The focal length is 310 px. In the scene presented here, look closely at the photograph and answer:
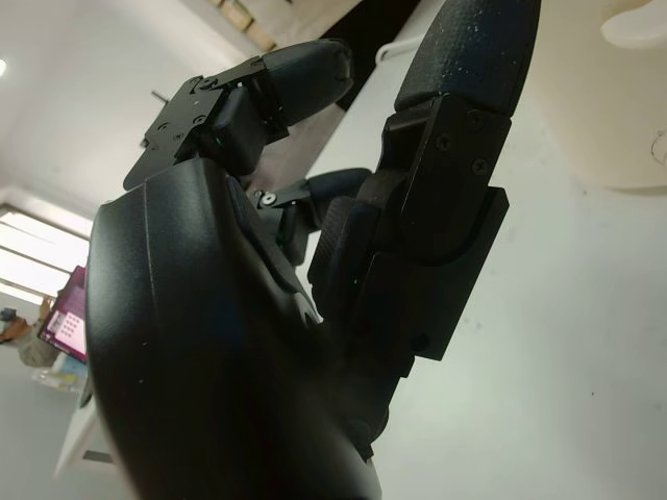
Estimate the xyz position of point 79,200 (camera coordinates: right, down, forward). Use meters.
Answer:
(-2.813, -0.472, 3.523)

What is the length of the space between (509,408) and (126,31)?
3.94 m

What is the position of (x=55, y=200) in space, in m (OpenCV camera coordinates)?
(-3.073, -0.469, 3.493)

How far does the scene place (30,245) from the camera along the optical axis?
3.28m

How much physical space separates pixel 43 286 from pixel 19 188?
49.05 inches

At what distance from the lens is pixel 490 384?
188 mm

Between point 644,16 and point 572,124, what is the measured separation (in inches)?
3.06

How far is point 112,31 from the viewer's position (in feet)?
9.39

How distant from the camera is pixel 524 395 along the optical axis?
17.1 centimetres

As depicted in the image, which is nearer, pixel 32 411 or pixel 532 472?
pixel 532 472

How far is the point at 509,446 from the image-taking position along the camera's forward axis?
16.5 centimetres

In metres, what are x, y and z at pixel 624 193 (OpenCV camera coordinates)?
(0.176, -0.029, 0.179)

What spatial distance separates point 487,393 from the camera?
0.19m

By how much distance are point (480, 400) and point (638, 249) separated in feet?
0.40

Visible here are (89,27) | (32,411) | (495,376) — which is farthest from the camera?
(89,27)

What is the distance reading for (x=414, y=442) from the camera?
0.689 feet

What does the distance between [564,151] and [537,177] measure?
5.6cm

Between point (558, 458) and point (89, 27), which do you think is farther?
point (89, 27)

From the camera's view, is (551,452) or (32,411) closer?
(551,452)

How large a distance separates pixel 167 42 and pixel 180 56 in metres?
0.16

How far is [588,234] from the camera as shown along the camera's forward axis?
0.18m

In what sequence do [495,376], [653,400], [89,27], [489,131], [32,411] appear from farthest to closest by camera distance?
[89,27] → [32,411] → [495,376] → [653,400] → [489,131]

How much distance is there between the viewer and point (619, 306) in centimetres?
15.6
